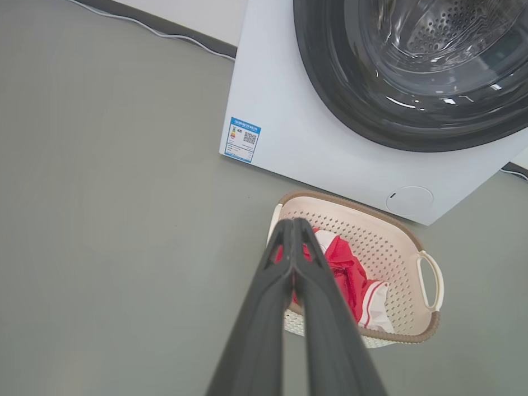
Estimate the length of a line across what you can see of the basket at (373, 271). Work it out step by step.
True size ~ 32.7 cm
Opposite edges: (301, 191), (431, 336)
Size in pixels = sqrt((431 - 301)**2 + (336 - 191)**2) = 195 px
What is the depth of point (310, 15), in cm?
42.3
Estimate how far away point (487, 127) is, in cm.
51.7
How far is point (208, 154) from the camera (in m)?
0.74
